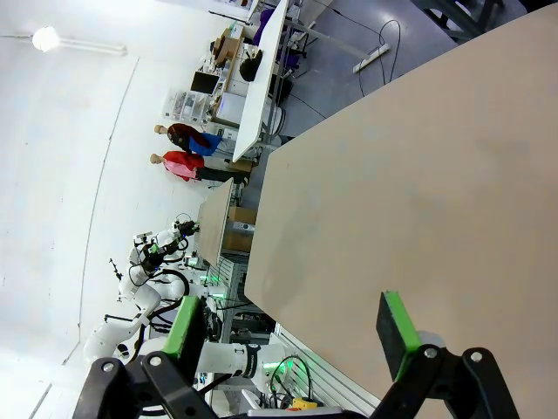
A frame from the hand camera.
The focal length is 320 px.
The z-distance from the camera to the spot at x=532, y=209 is 0.291 meters.
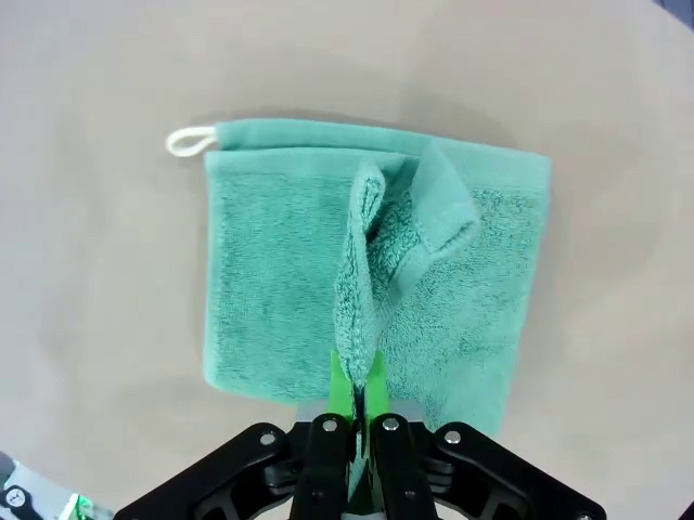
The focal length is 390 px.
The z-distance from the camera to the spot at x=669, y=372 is 0.261 meters.
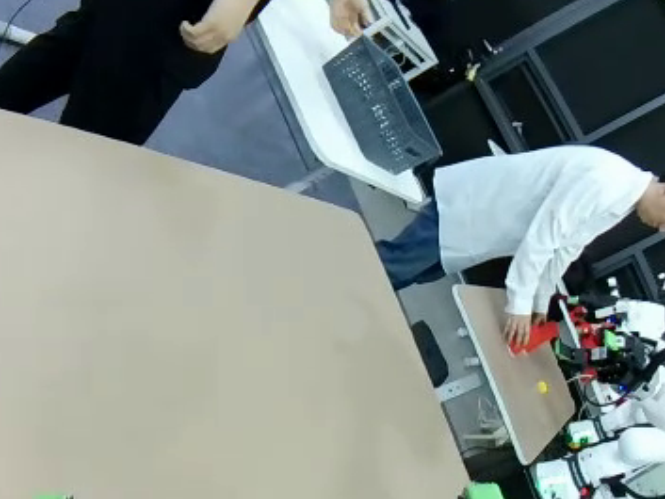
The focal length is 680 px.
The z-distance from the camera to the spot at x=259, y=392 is 0.762 meters.
